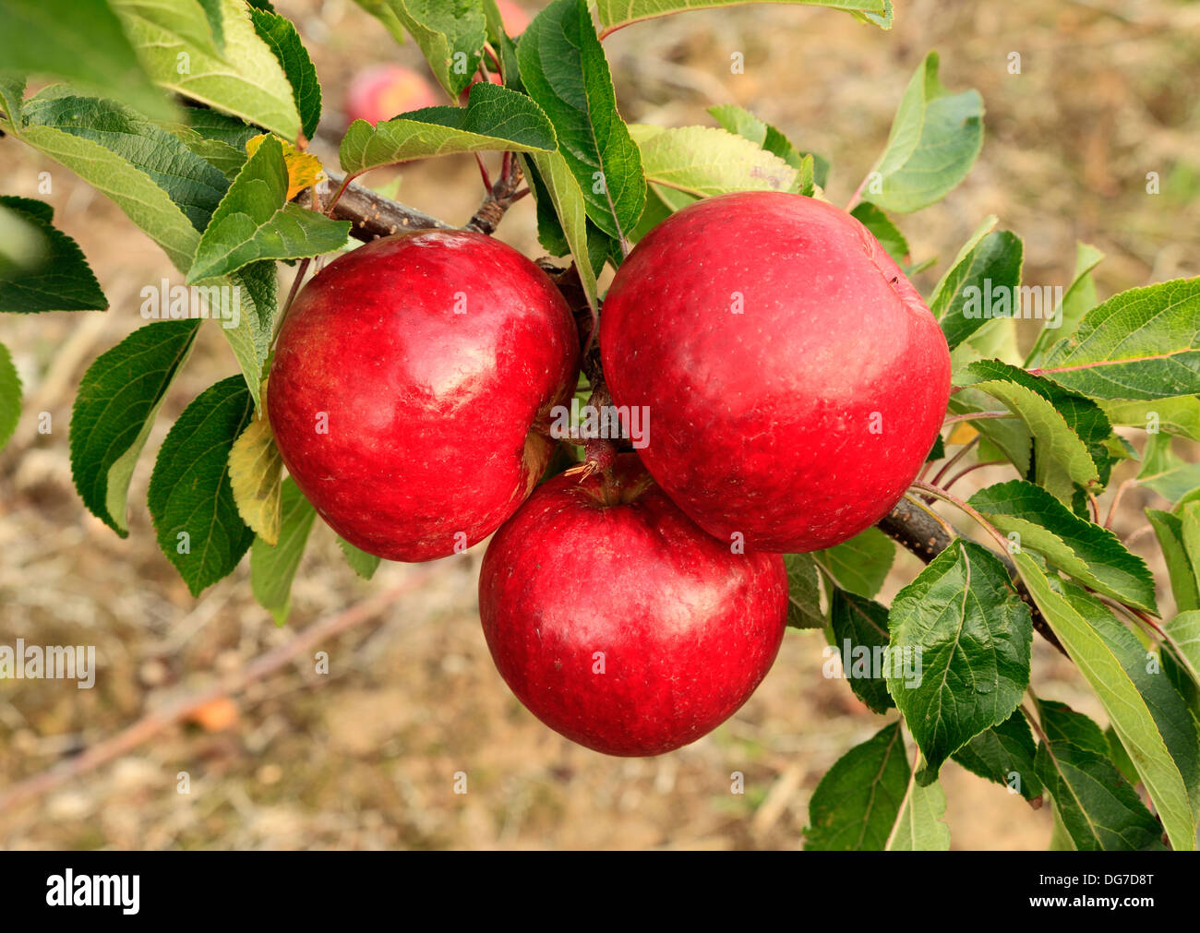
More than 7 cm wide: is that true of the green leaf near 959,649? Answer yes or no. no
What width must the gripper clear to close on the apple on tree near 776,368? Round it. about 8 cm
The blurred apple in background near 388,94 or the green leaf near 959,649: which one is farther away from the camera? the blurred apple in background
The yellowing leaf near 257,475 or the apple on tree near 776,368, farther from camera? the yellowing leaf
